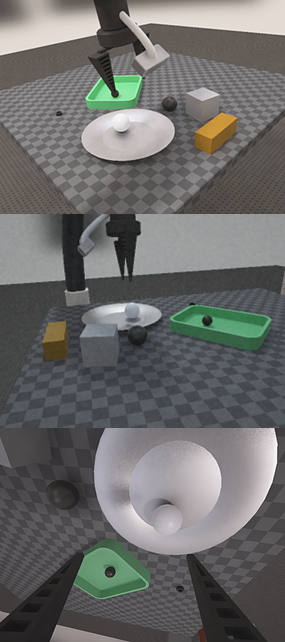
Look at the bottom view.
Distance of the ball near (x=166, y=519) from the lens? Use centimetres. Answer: 15.8 cm
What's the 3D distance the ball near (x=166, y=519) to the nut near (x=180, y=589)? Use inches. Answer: 8.8 in
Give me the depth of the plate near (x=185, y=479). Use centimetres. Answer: 16.3 cm
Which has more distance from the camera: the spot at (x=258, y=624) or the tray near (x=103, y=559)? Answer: the spot at (x=258, y=624)
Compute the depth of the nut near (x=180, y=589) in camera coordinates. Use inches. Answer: 12.2 in
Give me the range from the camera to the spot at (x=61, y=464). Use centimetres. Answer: 18.2 cm
